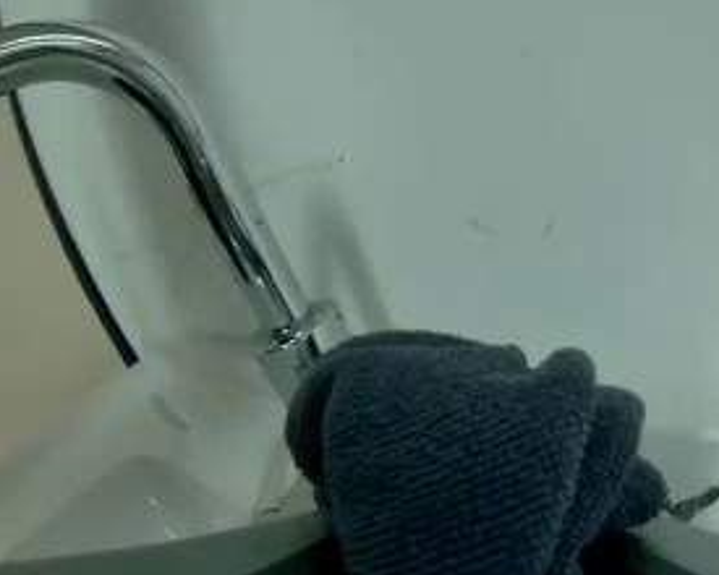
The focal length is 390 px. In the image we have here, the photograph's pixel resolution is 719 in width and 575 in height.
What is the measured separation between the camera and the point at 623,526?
0.06 m

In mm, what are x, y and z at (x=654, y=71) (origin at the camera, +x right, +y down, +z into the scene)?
(98, -80, 103)

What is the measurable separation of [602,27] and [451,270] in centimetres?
13.4

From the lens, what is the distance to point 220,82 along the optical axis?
27.8cm

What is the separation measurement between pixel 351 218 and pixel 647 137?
16.8 cm

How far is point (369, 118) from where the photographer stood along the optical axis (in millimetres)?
201

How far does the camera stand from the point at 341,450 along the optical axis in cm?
7.4

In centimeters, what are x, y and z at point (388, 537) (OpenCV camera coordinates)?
(0.3, 4.4, 6.3)

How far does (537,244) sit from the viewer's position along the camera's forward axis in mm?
163

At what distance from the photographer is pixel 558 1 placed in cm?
11.6

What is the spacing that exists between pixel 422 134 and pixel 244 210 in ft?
0.29

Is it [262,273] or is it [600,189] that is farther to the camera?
[262,273]

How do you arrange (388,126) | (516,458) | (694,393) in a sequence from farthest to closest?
(388,126), (694,393), (516,458)

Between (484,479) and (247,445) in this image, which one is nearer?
(484,479)

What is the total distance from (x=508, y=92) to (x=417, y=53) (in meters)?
0.05

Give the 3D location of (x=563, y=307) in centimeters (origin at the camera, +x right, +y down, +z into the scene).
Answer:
(9.3, 0.9, 16.6)

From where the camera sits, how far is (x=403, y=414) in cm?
7.2

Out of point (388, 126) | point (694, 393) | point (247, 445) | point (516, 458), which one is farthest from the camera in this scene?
point (247, 445)

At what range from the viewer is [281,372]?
198mm

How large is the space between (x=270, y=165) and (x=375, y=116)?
0.10m

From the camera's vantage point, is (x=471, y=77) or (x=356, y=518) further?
(x=471, y=77)

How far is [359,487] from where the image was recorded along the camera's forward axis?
69mm
